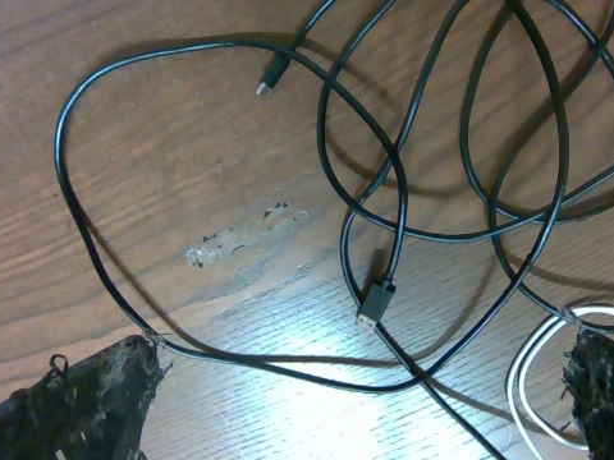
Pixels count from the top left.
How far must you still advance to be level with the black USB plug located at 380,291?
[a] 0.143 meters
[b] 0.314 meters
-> [a]
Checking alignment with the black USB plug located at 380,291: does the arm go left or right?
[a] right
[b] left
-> [a]
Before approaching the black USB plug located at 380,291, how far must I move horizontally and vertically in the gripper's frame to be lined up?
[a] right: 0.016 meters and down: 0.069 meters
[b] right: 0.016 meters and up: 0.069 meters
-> [a]
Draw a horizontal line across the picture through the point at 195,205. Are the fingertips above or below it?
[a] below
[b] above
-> [a]
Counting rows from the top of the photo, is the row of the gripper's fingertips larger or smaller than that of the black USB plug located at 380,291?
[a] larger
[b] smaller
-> [a]
